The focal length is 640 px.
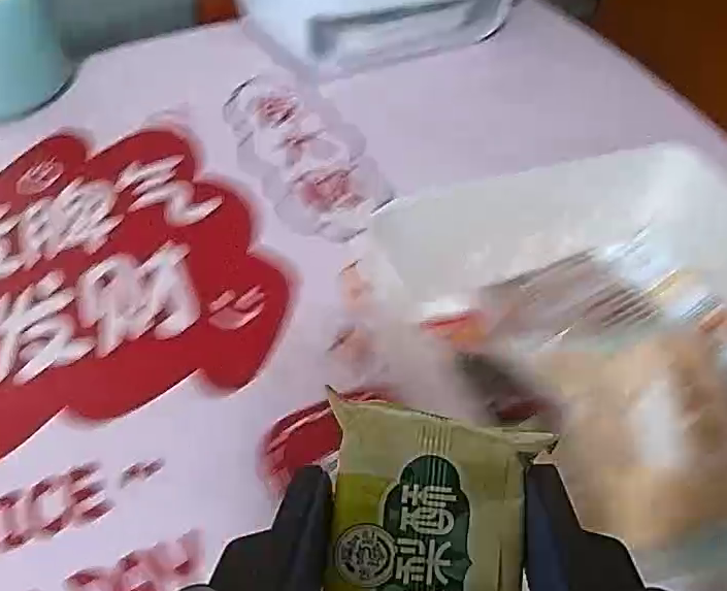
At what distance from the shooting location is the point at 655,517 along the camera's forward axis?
0.23 metres

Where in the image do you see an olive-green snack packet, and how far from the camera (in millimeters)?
(421, 565), 102 millimeters

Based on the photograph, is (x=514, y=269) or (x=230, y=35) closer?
(x=514, y=269)

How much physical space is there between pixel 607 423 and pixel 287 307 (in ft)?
0.69

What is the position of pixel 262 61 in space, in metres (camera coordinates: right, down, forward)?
(-0.100, -0.226, 0.580)

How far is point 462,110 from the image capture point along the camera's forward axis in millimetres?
539

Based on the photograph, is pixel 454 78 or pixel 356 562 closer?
pixel 356 562

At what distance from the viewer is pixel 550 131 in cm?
53.0

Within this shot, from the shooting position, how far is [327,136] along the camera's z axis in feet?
1.65

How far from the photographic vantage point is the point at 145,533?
11.31 inches

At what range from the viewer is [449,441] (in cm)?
11.4

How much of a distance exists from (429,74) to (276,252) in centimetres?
27.0

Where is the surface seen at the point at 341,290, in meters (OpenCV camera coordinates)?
(-0.014, -0.003, 0.397)

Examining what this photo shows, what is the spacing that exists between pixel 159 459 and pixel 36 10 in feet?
1.35

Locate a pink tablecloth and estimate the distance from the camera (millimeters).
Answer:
(173, 452), 318 millimeters

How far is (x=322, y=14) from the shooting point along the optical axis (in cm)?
49.3

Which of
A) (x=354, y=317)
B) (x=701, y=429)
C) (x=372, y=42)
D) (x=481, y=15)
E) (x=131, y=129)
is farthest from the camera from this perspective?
(x=481, y=15)

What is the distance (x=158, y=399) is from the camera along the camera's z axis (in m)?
0.34

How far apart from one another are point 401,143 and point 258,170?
4.64 inches
